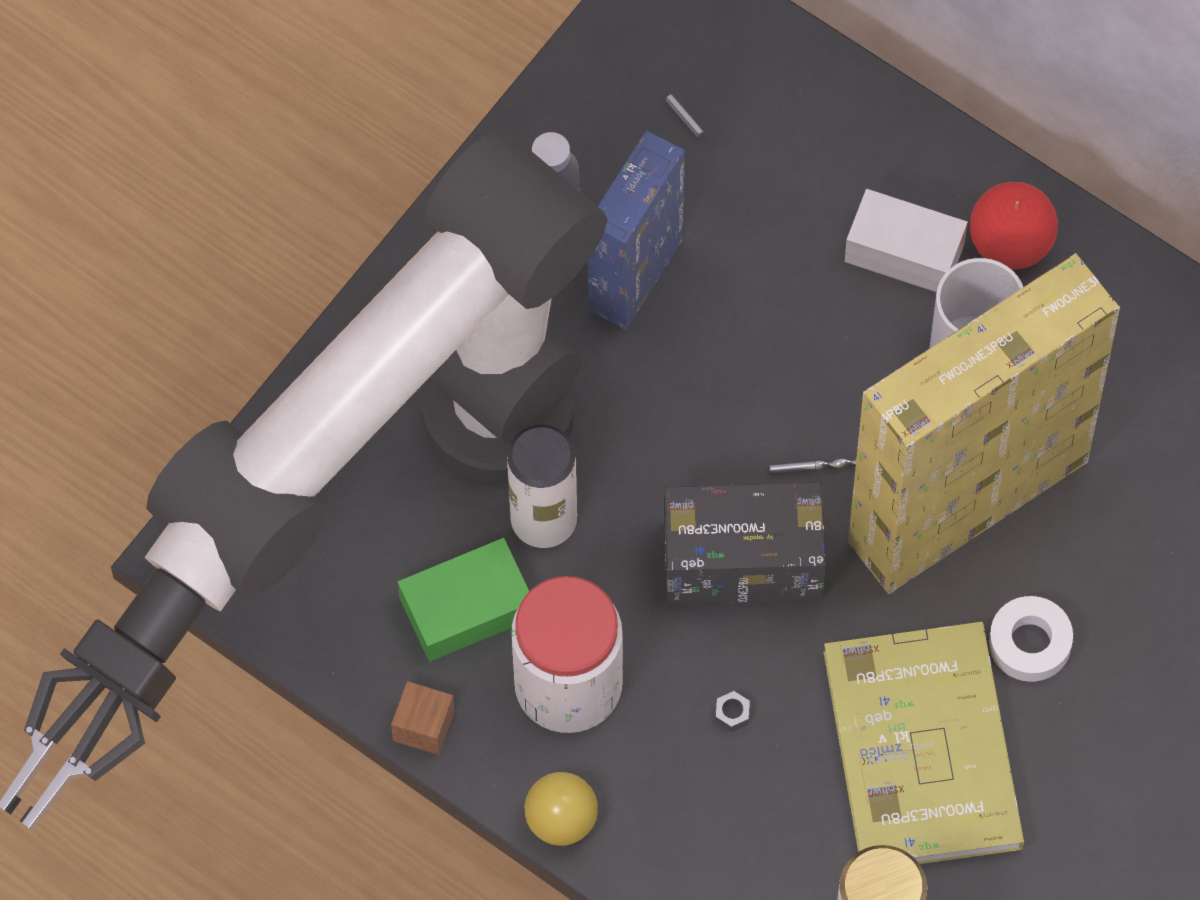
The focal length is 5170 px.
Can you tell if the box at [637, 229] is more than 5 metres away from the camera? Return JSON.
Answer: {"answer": false}
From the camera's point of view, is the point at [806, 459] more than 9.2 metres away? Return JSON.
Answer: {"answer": false}
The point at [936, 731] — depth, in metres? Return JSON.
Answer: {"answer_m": 4.04}
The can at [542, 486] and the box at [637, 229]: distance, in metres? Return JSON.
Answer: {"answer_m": 0.22}
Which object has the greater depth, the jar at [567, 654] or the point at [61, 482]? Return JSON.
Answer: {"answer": "point at [61, 482]"}
